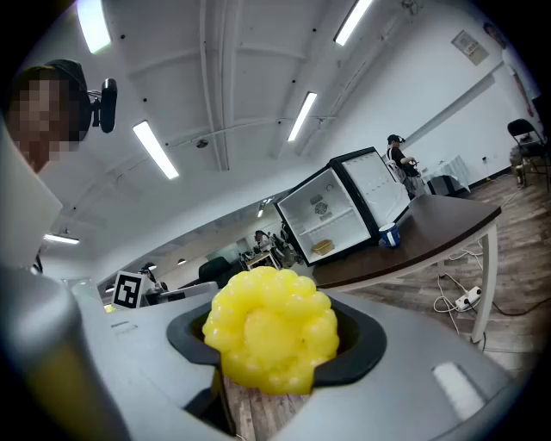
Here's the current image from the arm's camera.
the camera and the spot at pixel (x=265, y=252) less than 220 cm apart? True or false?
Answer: false
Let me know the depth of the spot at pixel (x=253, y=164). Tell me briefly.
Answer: Somewhere near 371 cm.
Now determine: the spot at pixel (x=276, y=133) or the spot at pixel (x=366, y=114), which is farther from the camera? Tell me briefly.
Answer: That's the spot at pixel (x=276, y=133).
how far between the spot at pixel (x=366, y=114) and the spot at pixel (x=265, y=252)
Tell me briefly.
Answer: Around 451 cm.
